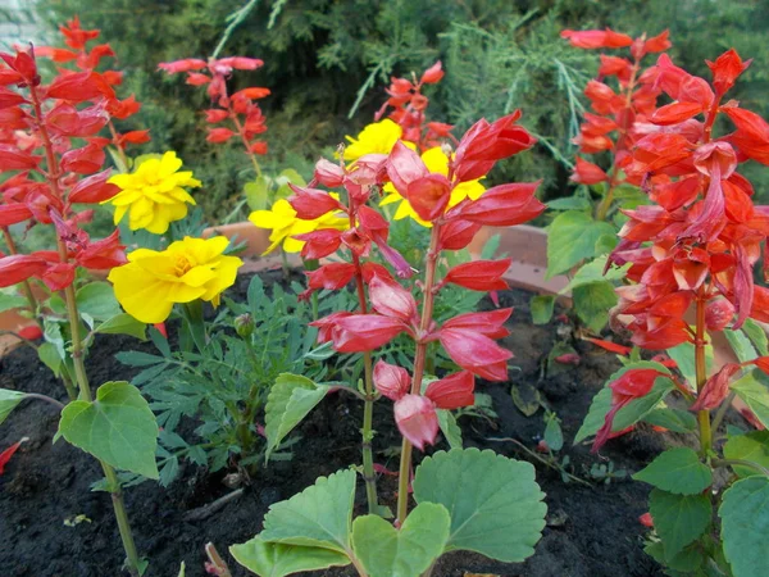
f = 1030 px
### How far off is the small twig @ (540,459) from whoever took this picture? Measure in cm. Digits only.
62.8

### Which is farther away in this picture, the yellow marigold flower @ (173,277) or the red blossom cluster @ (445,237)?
yellow marigold flower

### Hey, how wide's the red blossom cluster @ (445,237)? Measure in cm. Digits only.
7.9

